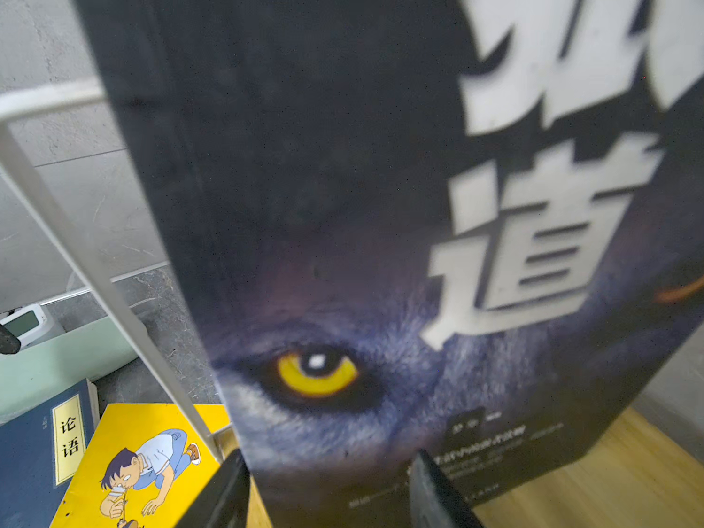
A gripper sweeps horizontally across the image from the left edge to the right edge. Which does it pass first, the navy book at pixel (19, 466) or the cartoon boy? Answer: the navy book
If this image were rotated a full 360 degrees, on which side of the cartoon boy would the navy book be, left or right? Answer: left
